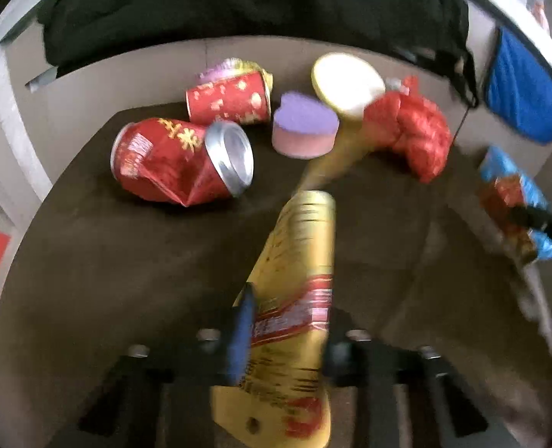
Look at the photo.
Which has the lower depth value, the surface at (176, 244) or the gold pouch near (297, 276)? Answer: That would be the gold pouch near (297, 276).
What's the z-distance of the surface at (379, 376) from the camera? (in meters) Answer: Depth: 0.056 m.
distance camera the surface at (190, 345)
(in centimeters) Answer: That's 7.2 cm.
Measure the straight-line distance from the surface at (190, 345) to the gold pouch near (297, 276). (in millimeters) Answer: It comes to 54 mm.
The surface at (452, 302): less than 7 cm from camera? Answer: no
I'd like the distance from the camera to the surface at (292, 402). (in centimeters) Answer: Around 6.8 cm.
